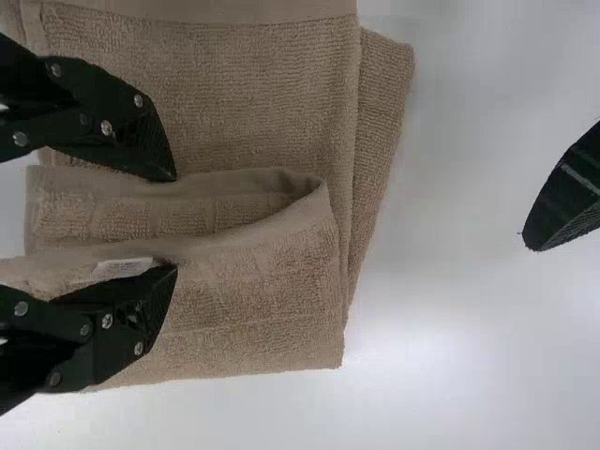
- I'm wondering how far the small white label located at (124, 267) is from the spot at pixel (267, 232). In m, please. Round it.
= 0.08
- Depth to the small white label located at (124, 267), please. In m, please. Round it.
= 0.20
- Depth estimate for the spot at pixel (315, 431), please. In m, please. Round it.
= 0.30
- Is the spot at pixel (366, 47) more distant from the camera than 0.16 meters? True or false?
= True.
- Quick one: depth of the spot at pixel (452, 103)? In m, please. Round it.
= 0.25
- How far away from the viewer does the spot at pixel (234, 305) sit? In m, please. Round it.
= 0.23
